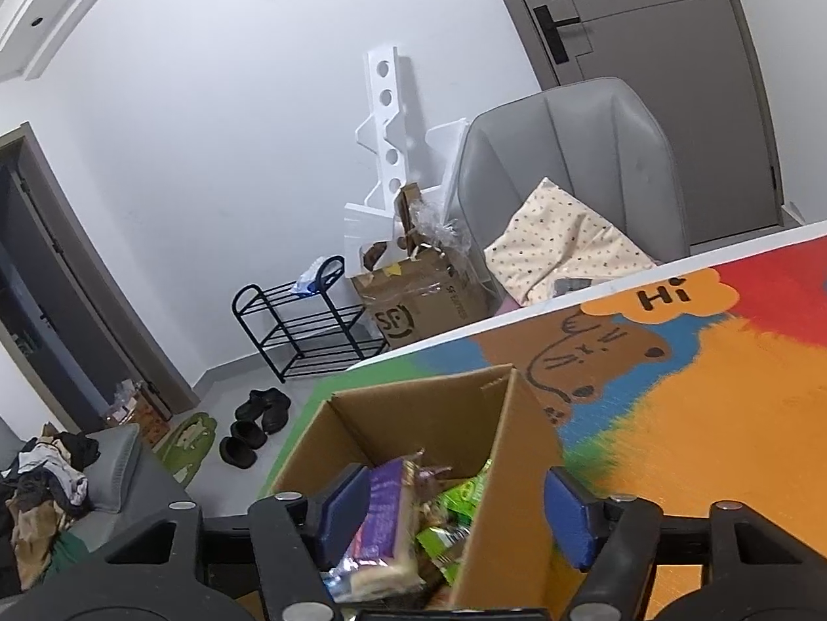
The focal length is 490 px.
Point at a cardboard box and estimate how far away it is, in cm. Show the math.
Position in the image: (418, 298)
Edge pixels: (371, 316), (469, 277)
Size in the image = sqrt((469 - 371)**2 + (316 - 277)**2) = 105 px
Physical size ~ 41.8 cm
Depth = focal length * physical size / size in the image = 490 * 41.8 / 105 = 195.1 cm
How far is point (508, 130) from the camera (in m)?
1.002
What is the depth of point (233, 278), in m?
2.343
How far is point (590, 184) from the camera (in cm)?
99.1
